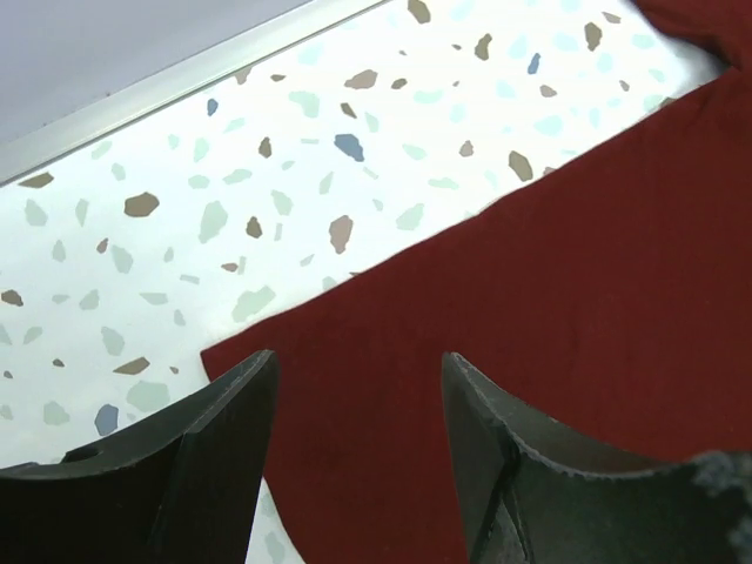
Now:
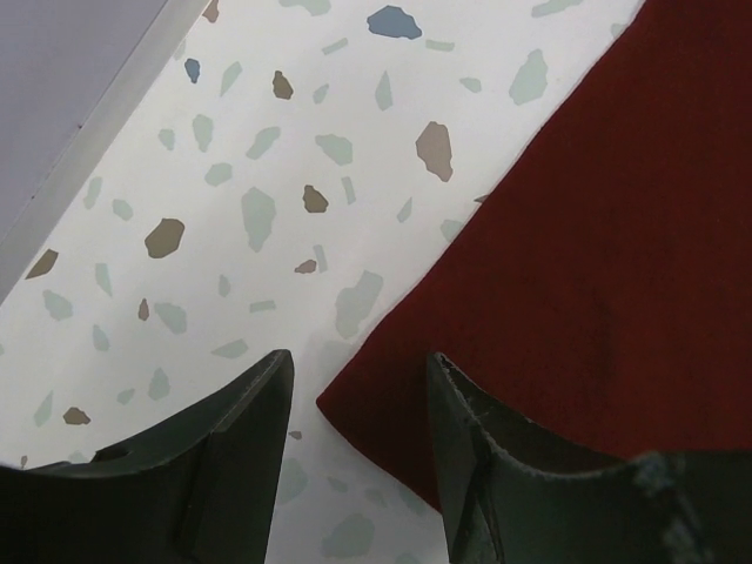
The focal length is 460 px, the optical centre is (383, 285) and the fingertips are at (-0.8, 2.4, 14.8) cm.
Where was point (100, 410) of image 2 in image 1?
[34, 300]
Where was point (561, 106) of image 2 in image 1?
[422, 241]
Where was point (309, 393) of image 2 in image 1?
[195, 345]
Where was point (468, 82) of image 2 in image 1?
[376, 202]
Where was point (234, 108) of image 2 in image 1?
[228, 145]
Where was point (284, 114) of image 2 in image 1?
[259, 166]
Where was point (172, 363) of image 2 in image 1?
[107, 290]
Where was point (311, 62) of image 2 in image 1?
[291, 143]
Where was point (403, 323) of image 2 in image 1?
[275, 327]
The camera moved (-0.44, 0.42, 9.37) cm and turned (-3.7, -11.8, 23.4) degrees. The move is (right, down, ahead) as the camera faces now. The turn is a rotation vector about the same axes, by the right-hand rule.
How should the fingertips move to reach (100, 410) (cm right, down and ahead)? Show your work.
In image 1: (34, 300)
Lens distortion: small
Corrected for the turn = (34, 300) rotated by (3.7, 11.8, -23.4) degrees = (188, 374)
Parallax in x = 188 − 100 = 88 px
Pixels from centre = 188 − 383 = -195 px
Depth = (focal length × move right − pixels from centre × move ahead) ÷ parallax = (460 × (-0.44) − (-195) × 9.37) ÷ 88 = (-202.4 − (-1827.15)) ÷ 88 = 1624.75 ÷ 88 = 18.5 cm
Right of the camera ≈ -11.6 cm
Down from the camera ≈ 5.1 cm
From the fingertips = (right, down, depth) − fingertips = (-11.6, 5.1, 18.5) − (-0.8, 2.4, 14.8) = (-10.8, 2.7, 3.7) cm
If I closed now, would that point be between the fingertips? no
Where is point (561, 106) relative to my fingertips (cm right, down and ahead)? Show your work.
In image 1: (422, 241)
Lens distortion: small
Corrected for the turn = (422, 241) rotated by (3.7, 11.8, -23.4) degrees = (490, 177)
Parallax in x = 490 − 561 = -71 px
Pixels from centre = 490 − 383 = 107 px
Depth = (focal length × move right − pixels from centre × move ahead) ÷ parallax = (460 × (-0.44) − 107 × 9.37) ÷ (-71) = (-202.4 − 1002.59) ÷ (-71) = -1204.99 ÷ (-71) = 17.0 cm
Right of the camera = (x − centre x) × depth ÷ focal length = (561 − 383) × 17.0 ÷ 460 = 6.6 cm
Down from the camera = (y − centre y) × depth ÷ focal length = (106 − 285) × 17.0 ÷ 460 = -6.6 cm
From the fingertips = (right, down, depth) − fingertips = (6.6, -6.6, 17.0) − (-0.8, 2.4, 14.8) = (7.4, -9.0, 2.2) cm
If I closed now, would that point be between the fingertips? no
